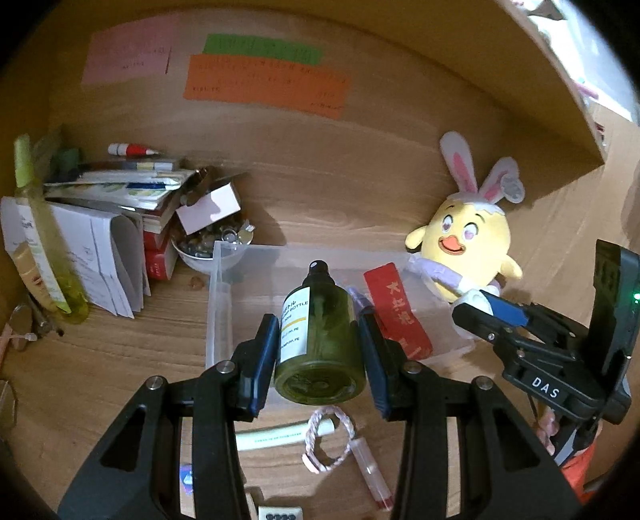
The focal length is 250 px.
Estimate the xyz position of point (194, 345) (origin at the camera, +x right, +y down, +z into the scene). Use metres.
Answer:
(-0.133, 0.092, 0.225)

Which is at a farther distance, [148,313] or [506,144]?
[506,144]

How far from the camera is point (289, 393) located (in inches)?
3.80

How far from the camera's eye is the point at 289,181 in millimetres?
334

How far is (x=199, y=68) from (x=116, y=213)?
0.656ft

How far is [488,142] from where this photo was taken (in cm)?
33.7

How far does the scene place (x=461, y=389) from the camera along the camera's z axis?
0.07 m

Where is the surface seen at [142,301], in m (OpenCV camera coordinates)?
(-0.209, 0.051, 0.231)

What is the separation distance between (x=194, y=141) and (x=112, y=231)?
17.0 centimetres

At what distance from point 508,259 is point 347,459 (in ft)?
1.12

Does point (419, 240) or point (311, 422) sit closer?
point (311, 422)

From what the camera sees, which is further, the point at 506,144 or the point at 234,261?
the point at 506,144

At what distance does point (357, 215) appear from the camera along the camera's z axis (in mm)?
395

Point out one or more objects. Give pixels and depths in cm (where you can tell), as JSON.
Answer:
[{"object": "clear bin", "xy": [224, 304]}, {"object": "plush chick", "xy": [468, 240], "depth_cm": 31.3}]

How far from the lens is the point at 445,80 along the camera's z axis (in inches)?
10.37

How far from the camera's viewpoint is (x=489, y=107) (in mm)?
292

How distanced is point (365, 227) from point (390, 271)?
149 millimetres

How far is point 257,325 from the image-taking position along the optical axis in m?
0.27
